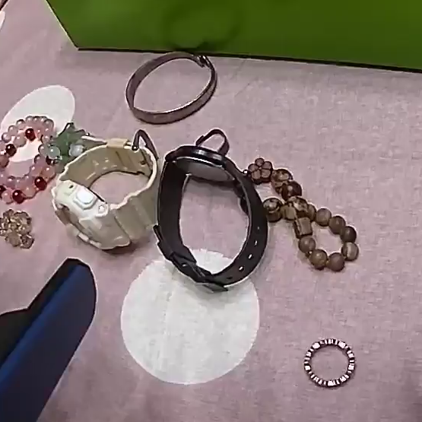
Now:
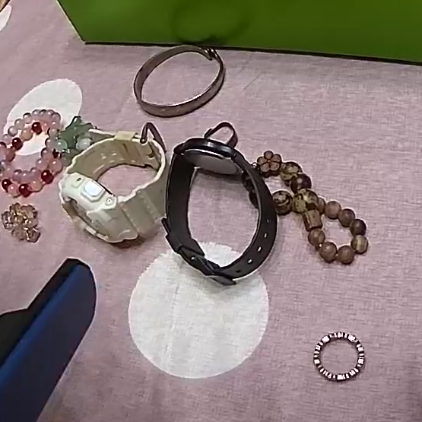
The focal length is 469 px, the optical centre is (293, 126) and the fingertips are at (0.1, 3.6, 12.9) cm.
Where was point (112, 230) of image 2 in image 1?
[105, 237]
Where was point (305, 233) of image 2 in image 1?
[295, 240]
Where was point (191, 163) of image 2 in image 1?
[183, 171]
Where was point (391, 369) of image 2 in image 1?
[381, 376]
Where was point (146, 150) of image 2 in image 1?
[138, 158]
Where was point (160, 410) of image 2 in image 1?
[153, 416]
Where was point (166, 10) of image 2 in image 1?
[158, 16]
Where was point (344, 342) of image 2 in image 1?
[334, 348]
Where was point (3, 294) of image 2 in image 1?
out of view
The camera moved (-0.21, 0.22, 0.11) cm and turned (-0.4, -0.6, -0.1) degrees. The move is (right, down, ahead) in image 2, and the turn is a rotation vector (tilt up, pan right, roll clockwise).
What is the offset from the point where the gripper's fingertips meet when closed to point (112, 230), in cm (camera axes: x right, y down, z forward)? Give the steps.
In image 1: (105, 237)
Lens distortion: too large to triangulate
Depth by eye ≈ 21.7 cm
Right of the camera ≈ -9.0 cm
Down from the camera ≈ 5.2 cm
From the fingertips = (right, down, depth) − fingertips = (-9.0, 5.2, 21.7) − (0.1, 3.6, 12.9) = (-9.1, 1.6, 8.8) cm
Between the fingers? no
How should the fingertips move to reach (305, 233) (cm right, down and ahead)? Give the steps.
In image 1: (295, 240)
Lens distortion: small
With the camera's turn undone = (295, 240) rotated by (0.4, 0.6, 0.1) degrees = (300, 237)
Parallax in x = 300 − 305 = -5 px, too small to triangulate
Depth by eye ≈ 22.3 cm
Right of the camera = (x − centre x) × depth ÷ focal length = (305 − 293) × 22.3 ÷ 469 = 0.6 cm
Down from the camera = (y − centre y) × depth ÷ focal length = (233 − 126) × 22.3 ÷ 469 = 5.1 cm
From the fingertips = (right, down, depth) − fingertips = (0.6, 5.1, 22.3) − (0.1, 3.6, 12.9) = (0.5, 1.5, 9.4) cm
Between the fingers? no
